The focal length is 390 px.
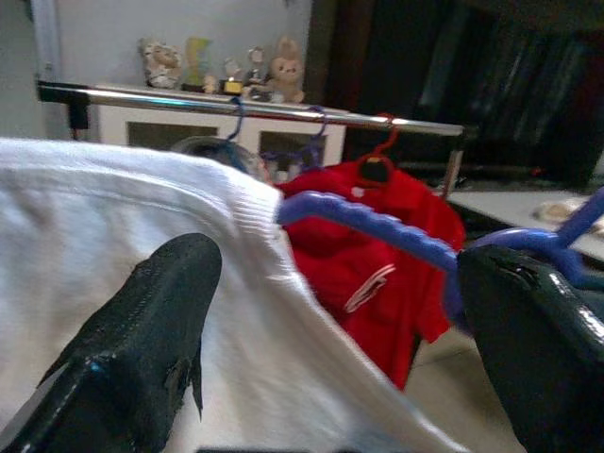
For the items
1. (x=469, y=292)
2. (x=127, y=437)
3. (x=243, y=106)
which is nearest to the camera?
(x=127, y=437)

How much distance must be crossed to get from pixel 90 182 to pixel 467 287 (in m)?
0.11

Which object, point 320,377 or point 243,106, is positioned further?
point 243,106

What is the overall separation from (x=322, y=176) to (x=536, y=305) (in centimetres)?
61.8

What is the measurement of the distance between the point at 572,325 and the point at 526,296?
0.033 ft

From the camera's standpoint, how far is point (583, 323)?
0.06 m

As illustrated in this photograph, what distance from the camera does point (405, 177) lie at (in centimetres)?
80.2

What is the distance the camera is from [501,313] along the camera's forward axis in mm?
80

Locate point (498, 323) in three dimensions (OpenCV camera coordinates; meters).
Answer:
(0.041, 0.020, 0.081)

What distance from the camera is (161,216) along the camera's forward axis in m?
0.12

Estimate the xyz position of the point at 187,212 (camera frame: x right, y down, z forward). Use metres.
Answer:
(-0.037, -0.004, 0.122)

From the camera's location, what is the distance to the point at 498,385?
82mm

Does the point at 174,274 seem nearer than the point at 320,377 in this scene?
Yes

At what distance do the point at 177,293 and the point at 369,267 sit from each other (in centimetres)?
60.9

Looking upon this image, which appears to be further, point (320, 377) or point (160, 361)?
point (320, 377)

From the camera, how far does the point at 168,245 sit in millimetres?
89

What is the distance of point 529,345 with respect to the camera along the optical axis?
0.07m

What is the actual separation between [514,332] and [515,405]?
0.047ft

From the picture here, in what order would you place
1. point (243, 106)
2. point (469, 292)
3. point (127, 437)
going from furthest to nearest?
point (243, 106)
point (469, 292)
point (127, 437)

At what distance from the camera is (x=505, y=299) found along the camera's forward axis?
79 mm

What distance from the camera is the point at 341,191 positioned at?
686mm

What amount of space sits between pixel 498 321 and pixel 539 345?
0.01 m

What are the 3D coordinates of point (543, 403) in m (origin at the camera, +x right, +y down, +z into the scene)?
(0.042, 0.031, 0.068)
